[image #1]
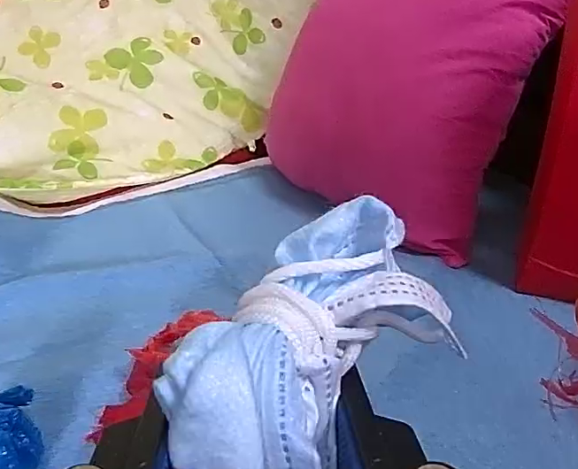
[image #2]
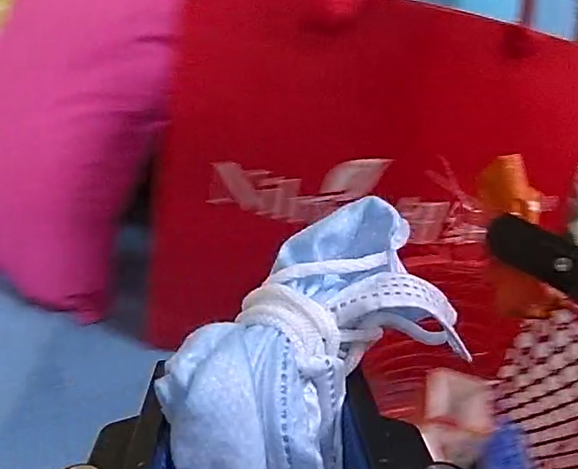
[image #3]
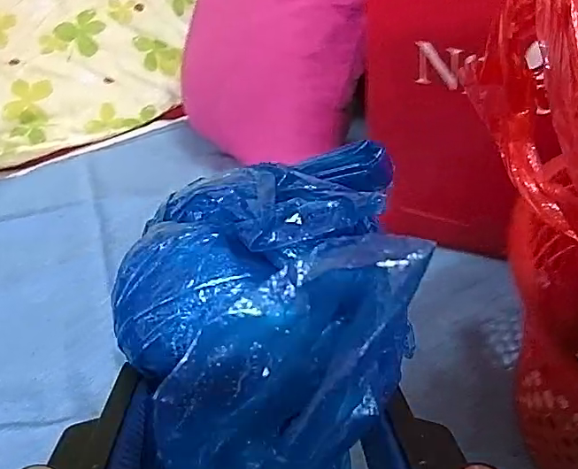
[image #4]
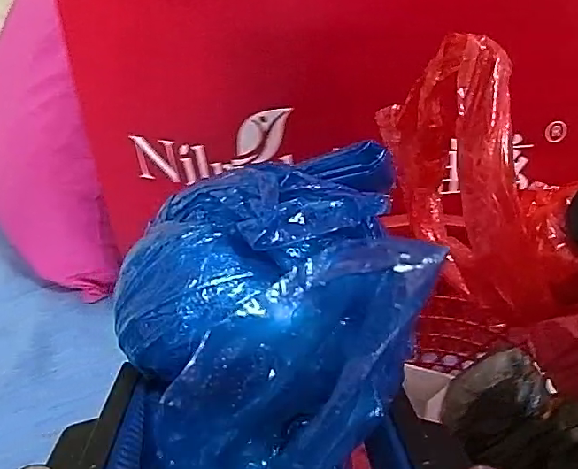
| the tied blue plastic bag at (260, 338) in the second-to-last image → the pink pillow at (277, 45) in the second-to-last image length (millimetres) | 480 |
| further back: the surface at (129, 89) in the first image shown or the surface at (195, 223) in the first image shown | surface at (129, 89) in the first image shown |
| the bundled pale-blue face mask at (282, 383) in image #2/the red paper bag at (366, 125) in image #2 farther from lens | red paper bag |
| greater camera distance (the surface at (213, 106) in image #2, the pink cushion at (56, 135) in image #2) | pink cushion at (56, 135) in image #2 |
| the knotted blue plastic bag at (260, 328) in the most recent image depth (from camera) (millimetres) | 93 |
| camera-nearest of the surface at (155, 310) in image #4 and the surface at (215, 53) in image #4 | surface at (155, 310) in image #4 |
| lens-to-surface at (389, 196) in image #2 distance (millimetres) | 378 |
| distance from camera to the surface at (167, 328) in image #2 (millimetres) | 468 |
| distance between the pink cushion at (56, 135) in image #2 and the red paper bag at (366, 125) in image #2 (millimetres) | 298 |
